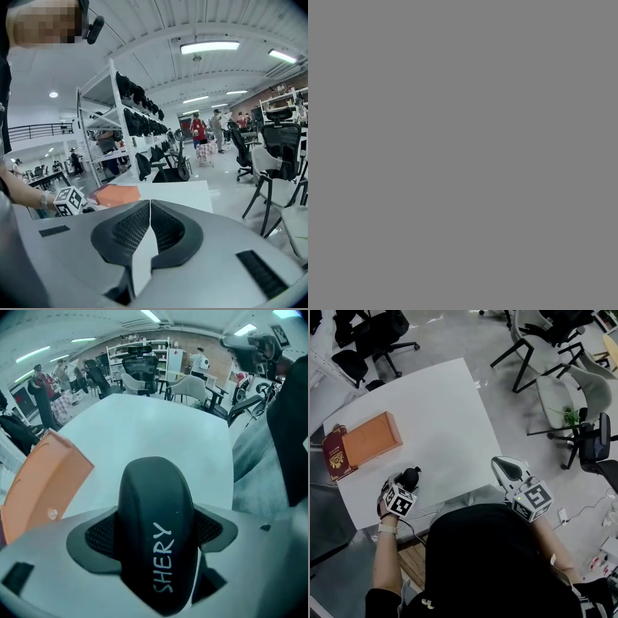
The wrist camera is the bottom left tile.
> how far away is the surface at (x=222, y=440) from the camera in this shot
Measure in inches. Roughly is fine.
9 inches
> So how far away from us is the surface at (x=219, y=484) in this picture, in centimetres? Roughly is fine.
17 centimetres
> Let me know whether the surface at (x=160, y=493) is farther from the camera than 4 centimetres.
yes
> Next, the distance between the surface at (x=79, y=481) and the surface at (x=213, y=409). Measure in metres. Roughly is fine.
1.38 metres
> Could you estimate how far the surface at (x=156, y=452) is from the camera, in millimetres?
207 millimetres
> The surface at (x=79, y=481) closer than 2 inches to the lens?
no
